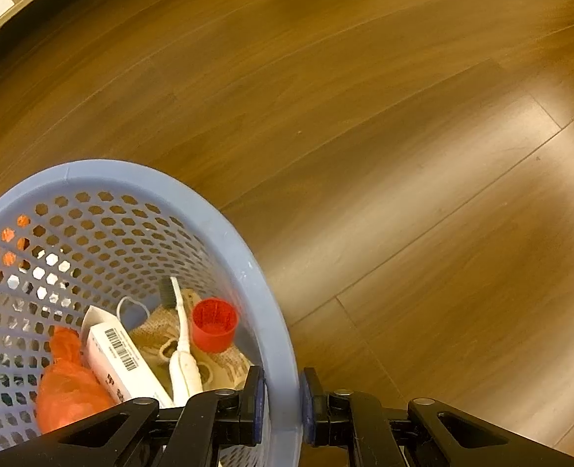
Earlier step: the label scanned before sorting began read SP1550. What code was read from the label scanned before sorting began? The scanned label read SP1550.
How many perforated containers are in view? There is one perforated container in view.
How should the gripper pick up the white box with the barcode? Grip opposite sides gently, without crushing it.
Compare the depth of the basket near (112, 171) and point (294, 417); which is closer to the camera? point (294, 417)
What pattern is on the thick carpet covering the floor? The floor isn't carpeted; it is covered in brown wood-look planks.
